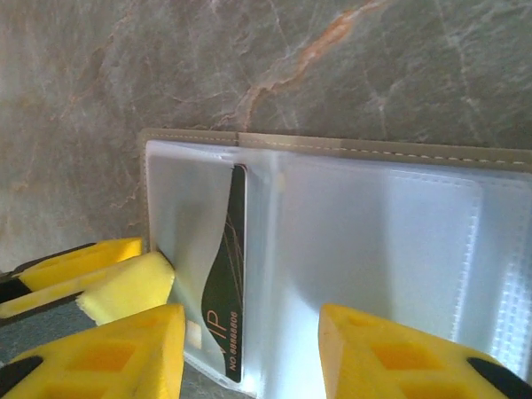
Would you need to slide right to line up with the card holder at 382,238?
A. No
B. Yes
B
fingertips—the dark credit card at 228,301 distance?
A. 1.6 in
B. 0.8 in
A
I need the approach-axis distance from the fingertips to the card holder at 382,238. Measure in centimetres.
0.8 cm
